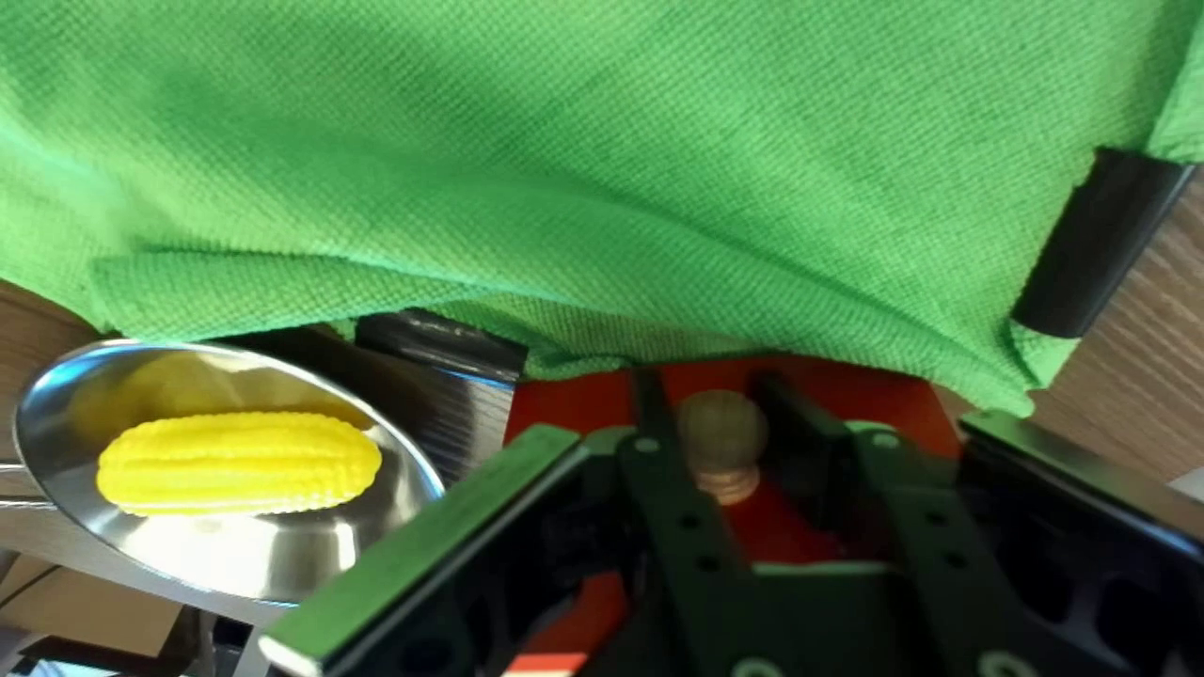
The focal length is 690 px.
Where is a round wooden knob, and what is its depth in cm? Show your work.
Position in the image: (723, 432)
Edge pixels: (712, 390), (742, 500)
Apparent size = sqrt((742 - 712)^2 + (500 - 390)^2) = 114 px
Real size ≈ 2.7 cm
Depth = focal length * real size / apparent size = 690 * 2.7 / 114 = 16.3 cm
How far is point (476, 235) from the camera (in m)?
0.165
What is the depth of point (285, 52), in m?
0.156
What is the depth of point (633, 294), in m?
0.176
